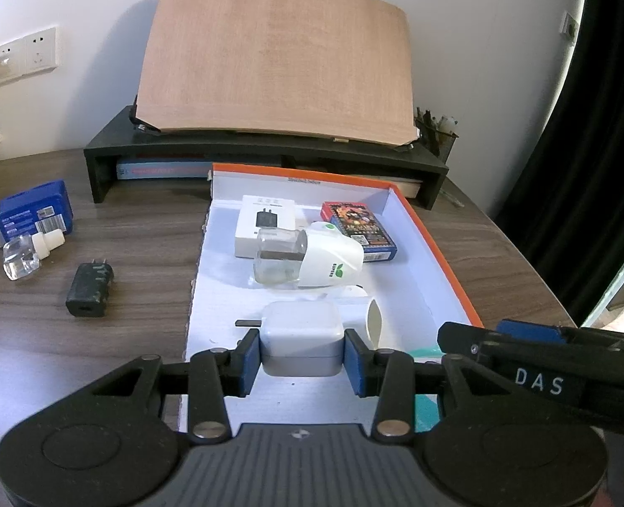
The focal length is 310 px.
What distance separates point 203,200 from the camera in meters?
0.366

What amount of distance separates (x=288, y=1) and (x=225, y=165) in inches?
10.81

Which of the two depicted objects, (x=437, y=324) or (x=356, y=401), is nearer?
(x=356, y=401)

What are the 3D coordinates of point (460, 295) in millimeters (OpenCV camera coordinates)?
(132, 36, 254)

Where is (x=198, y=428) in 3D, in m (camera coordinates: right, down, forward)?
(-0.025, 0.039, 0.059)

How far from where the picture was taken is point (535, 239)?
2.201ft

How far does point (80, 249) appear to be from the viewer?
0.860ft

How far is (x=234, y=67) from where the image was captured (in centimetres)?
34.0

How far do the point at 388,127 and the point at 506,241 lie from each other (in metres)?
0.272

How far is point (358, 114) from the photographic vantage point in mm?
398

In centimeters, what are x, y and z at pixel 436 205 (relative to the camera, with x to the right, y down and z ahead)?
(20.5, -8.1, 48.5)

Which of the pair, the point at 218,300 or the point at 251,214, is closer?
the point at 218,300

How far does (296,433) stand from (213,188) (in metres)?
0.337

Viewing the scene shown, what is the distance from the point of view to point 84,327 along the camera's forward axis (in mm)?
201

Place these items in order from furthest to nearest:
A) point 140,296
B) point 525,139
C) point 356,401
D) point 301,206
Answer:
point 525,139, point 301,206, point 140,296, point 356,401

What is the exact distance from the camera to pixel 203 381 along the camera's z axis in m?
0.080

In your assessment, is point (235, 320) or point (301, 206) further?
point (301, 206)

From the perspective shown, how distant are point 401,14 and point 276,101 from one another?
0.291 m

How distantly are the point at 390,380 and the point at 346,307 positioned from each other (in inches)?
4.48

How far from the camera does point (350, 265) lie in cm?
26.8

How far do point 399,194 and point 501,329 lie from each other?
236 mm

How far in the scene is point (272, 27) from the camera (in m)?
0.346

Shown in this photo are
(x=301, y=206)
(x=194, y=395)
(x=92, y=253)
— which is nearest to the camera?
(x=194, y=395)
